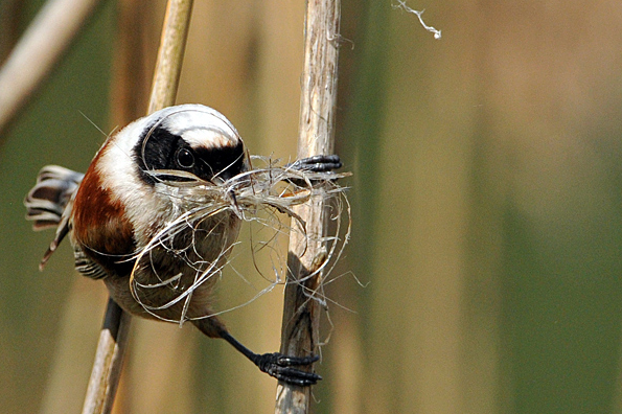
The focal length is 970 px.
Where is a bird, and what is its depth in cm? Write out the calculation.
Pixel: (162, 220)
Endpoints: (96, 154), (316, 380)
Size in the image = √((316 - 96)² + (380 - 154)²) = 315 px
Physical size ≈ 5.2 cm
Depth = focal length × physical size / size in the image = 970 × 5.2 / 315 = 16.0 cm
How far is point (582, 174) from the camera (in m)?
0.201
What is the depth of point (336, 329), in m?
0.190
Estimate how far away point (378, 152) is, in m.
0.191
